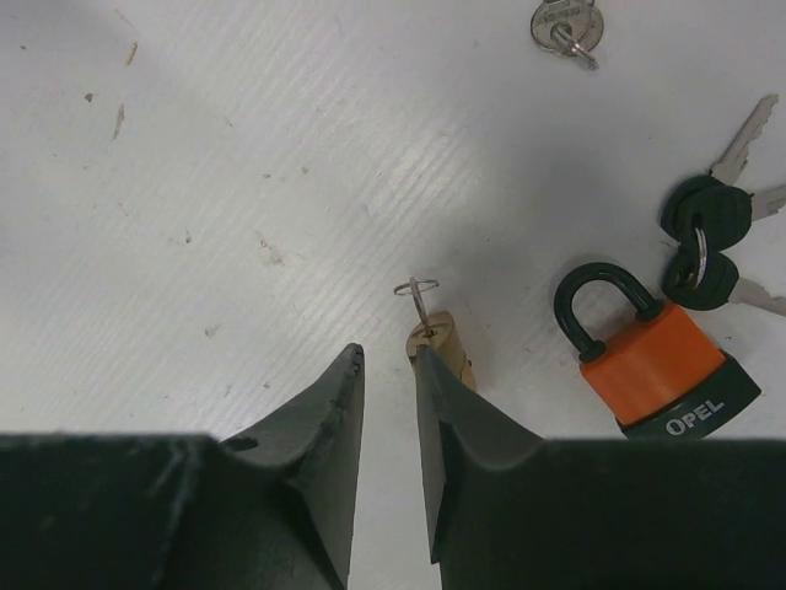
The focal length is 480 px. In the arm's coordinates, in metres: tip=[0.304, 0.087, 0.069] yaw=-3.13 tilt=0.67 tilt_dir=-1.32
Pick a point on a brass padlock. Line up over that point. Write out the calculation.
Brass padlock: at (435, 332)
Going straight down, the gripper lands at: (413, 314)
Offset right in the image ≈ 0.011 m
Offset up in the image ≈ -0.001 m
Image right, in the arm's axes = (cos(yaw), sin(yaw)) = (cos(-3.13), sin(-3.13)) = (-1.000, -0.012)
Image up, in the arm's axes = (-sin(yaw), cos(yaw)) = (0.012, -1.000)
Move = offset right × image right + offset up × image up = 0.011 × (-1.000, -0.012) + (-0.001) × (0.012, -1.000) = (-0.011, 0.001) m
New position = tip + move = (0.304, 0.087) + (-0.011, 0.001) = (0.293, 0.088) m
Distance to move = √((-0.011)² + 0.001²) = 0.011 m
Lined up before the move (within 0.02 m)? 0.011 < 0.02, so yes
